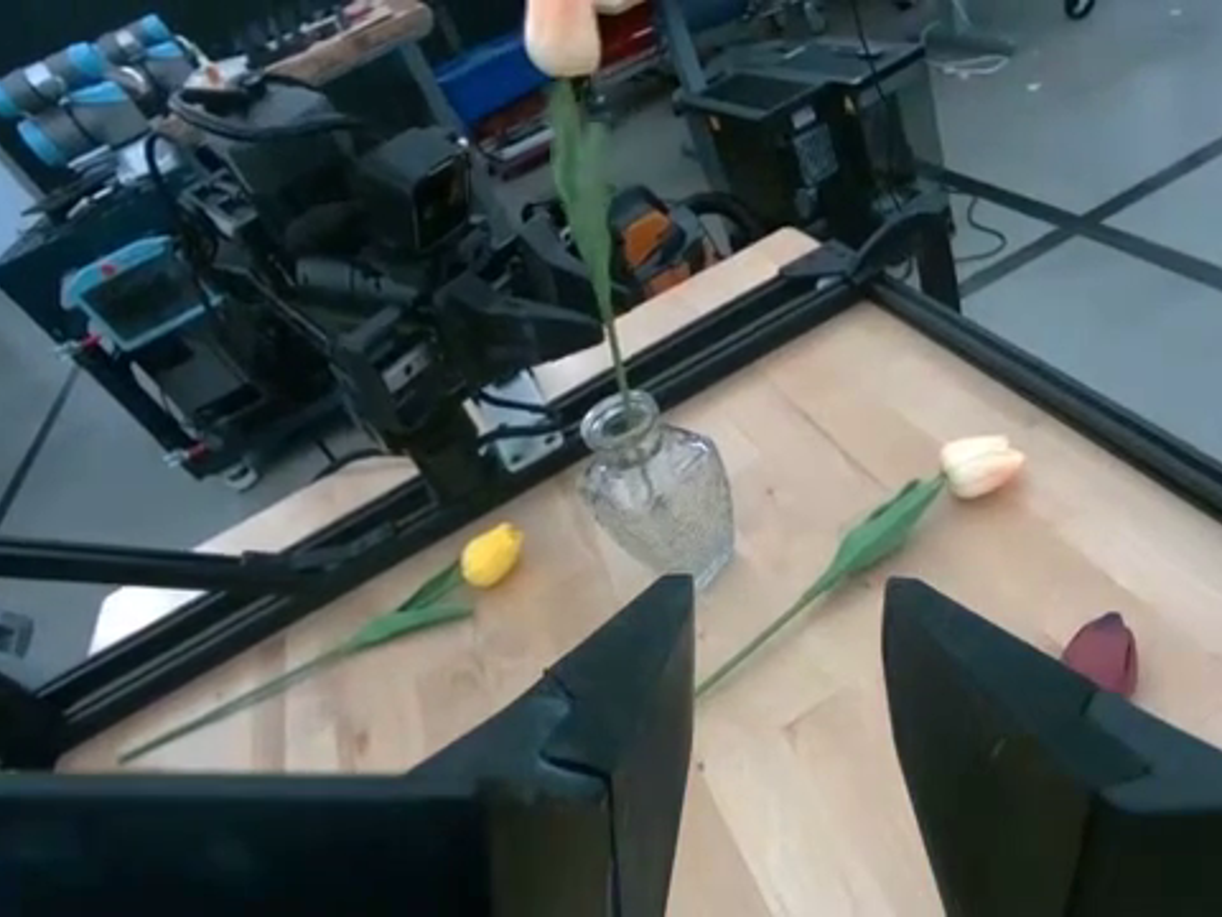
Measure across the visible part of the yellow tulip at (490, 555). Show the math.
Real size ≈ 5.1 cm
Opposite edges: (463, 578), (521, 531)
Size in the image = √((521 − 463)² + (578 − 531)²) = 75 px
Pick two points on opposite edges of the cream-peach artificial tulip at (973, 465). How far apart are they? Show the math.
Real size ≈ 4.4 cm
Opposite edges: (945, 475), (1017, 451)
Size in the image = √((1017 − 945)² + (475 − 451)²) = 76 px
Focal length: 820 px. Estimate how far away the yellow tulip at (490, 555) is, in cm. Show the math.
Distance from the camera = focal length × real size / size in the image = 820 × 5.1 / 75 = 55.8 cm
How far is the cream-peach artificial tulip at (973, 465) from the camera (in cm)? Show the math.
Distance from the camera = focal length × real size / size in the image = 820 × 4.4 / 76 = 47.5 cm
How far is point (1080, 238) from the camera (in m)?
2.23
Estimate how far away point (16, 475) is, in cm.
330.7
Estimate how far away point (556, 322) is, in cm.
41.1
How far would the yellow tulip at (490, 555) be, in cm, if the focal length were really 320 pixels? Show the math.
Distance from the camera = focal length × real size / size in the image = 320 × 5.1 / 75 = 21.8 cm
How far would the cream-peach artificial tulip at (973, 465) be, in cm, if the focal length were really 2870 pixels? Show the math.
Distance from the camera = focal length × real size / size in the image = 2870 × 4.4 / 76 = 166.2 cm
